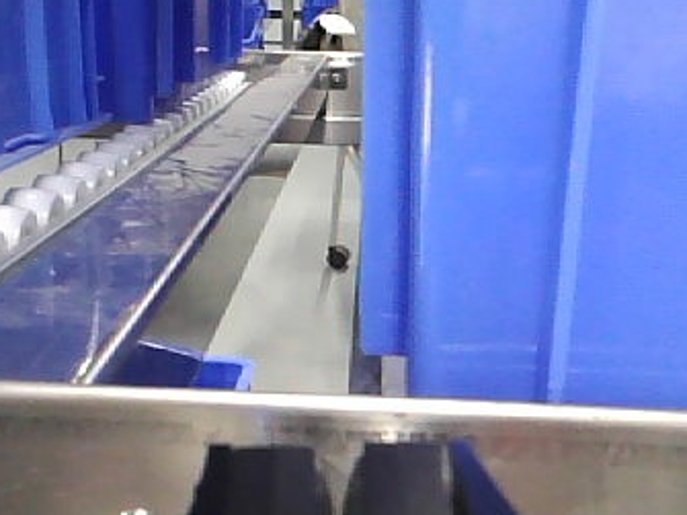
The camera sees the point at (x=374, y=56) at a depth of 22.5 cm.
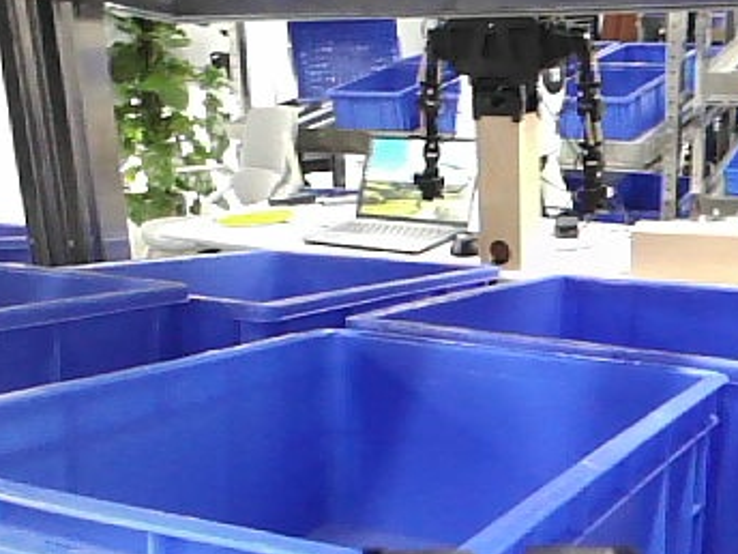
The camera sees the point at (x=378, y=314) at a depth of 83.8 cm.
